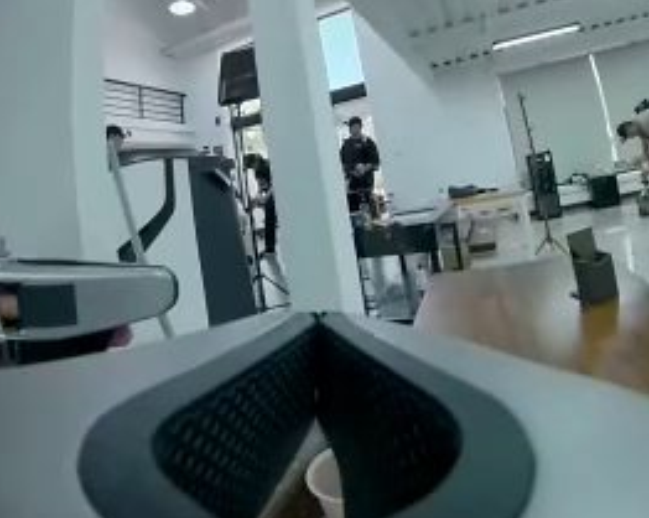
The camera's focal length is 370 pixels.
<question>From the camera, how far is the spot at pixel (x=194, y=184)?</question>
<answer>1.38 m</answer>
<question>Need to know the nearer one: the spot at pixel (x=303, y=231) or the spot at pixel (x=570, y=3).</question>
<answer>The spot at pixel (x=303, y=231)</answer>
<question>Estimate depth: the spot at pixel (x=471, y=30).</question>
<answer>3.74 m</answer>
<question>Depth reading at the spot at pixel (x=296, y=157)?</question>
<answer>1.40 m</answer>
